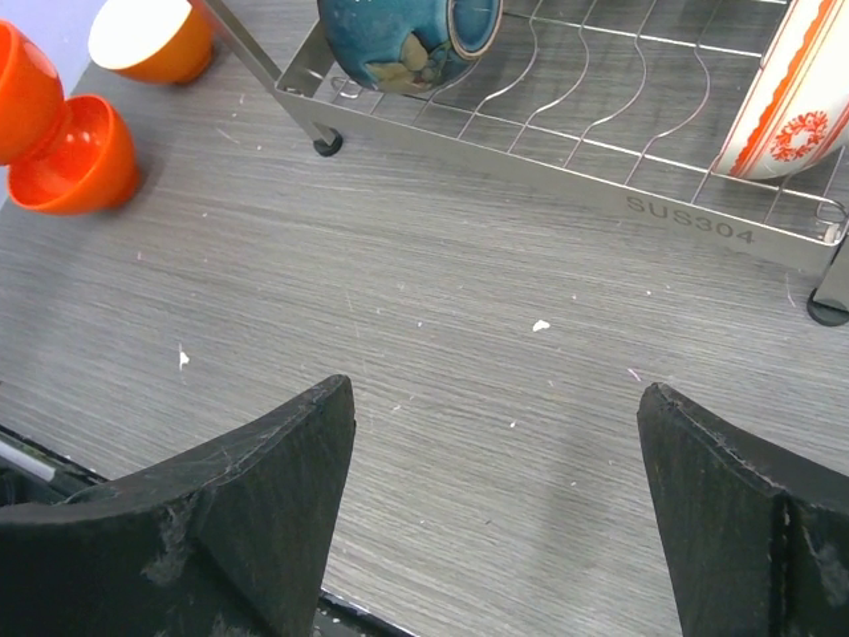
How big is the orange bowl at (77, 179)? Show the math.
Physical size ~ 9.7 cm
Edge pixels: (43, 212), (122, 121)
Size in the image = sqrt((122 - 43)**2 + (212 - 121)**2) = 121 px
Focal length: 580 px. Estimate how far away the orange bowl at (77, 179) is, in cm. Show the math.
Distance = focal length * physical size / size in the image = 580 * 9.7 / 121 = 46.5 cm
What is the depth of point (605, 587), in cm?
29.6
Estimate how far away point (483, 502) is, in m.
0.329
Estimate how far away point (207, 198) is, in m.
0.484
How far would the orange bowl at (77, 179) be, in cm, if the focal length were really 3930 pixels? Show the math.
Distance = focal length * physical size / size in the image = 3930 * 9.7 / 121 = 315.0 cm
